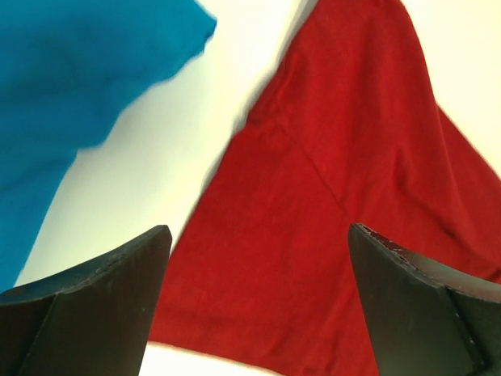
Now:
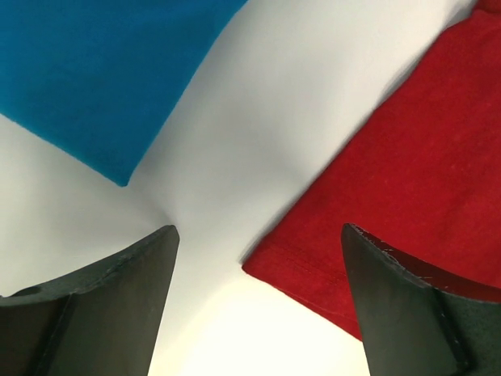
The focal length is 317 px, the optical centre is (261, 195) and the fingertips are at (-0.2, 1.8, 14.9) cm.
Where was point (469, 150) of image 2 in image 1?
[281, 205]
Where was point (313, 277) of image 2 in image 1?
[191, 329]
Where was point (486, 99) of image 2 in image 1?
[278, 171]
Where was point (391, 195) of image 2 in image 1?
[233, 252]
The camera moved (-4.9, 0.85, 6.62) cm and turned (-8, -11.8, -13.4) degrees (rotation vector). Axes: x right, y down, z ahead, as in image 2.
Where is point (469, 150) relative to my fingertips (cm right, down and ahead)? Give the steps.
Match in image 1: (281, 205)
Lens distortion: small
Without the rotation = (281, 205) rotated by (8, 11.8, 13.4) degrees = (350, 173)
Parallax in x = 350 - 469 = -119 px
Pixels from centre = 350 - 261 = 89 px
Depth = (focal length * move right - pixels from centre * move ahead) / parallax = (317 * (-4.9) - 89 * 6.62) / (-119) = (-1553.3 - 589.18) / (-119) = -2142.48 / (-119) = 18.0 cm
Right of the camera: about 12.0 cm
Down from the camera: about -2.5 cm
Offset = (right, down, depth) - fingertips = (12.0, -2.5, 18.0) - (-0.2, 1.8, 14.9) = (12.2, -4.3, 3.1) cm
Is that point where the fingertips would close? no
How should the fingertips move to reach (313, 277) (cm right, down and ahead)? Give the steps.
Match in image 1: (191, 329)
Lens distortion: small
Without the rotation = (191, 329) rotated by (8, 11.8, 13.4) degrees = (237, 266)
Parallax in x = 237 - 313 = -76 px
Pixels from centre = 237 - 261 = -24 px
Depth = (focal length * move right - pixels from centre * move ahead) / parallax = (317 * (-4.9) - (-24) * 6.62) / (-76) = (-1553.3 - (-158.88)) / (-76) = -1394.42 / (-76) = 18.3 cm
Right of the camera = (x - centre x) * depth / focal length = (313 - 261) * 18.3 / 317 = 3.0 cm
Down from the camera = (y - centre y) * depth / focal length = (277 - 195) * 18.3 / 317 = 4.7 cm
Offset = (right, down, depth) - fingertips = (3.0, 4.7, 18.3) - (-0.2, 1.8, 14.9) = (3.2, 2.9, 3.4) cm
Is that point where the fingertips would close? no
